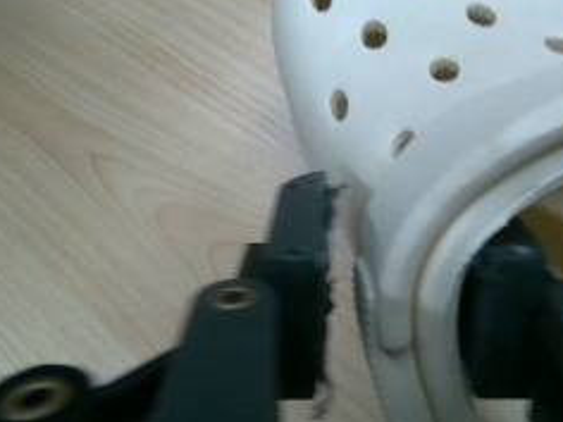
How far does point (547, 5) lie from the point of view of this shot?
a. 0.288 m
b. 0.164 m
c. 0.094 m
Answer:
c.
Using depth, how far is point (387, 211) from point (547, 5)?
a. 0.055 m
b. 0.112 m
c. 0.039 m
d. 0.079 m
Answer:
a.
Tell me how much more distant point (192, 268) is than point (483, 215).
a. 0.125 m
b. 0.033 m
c. 0.017 m
d. 0.064 m
Answer:
a.
